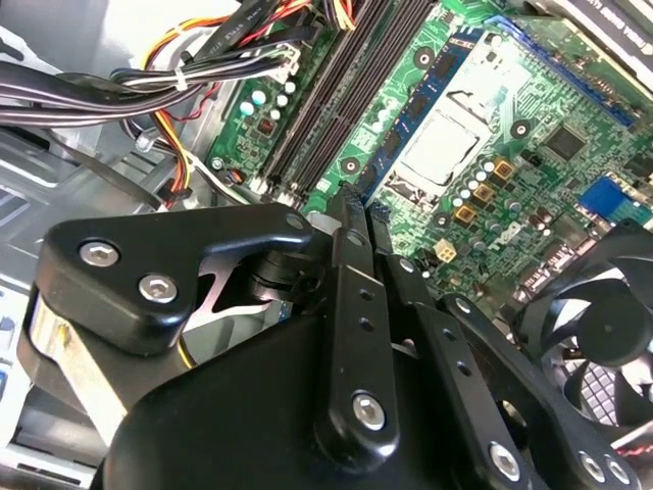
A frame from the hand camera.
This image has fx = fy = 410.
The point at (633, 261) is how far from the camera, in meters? Approx. 0.206m
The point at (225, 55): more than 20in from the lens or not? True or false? False
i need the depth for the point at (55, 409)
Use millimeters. Approx. 193mm
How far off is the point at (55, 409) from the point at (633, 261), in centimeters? Approx. 29.7cm
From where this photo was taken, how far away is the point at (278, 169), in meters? Approx. 0.253m
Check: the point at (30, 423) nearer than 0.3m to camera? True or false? True
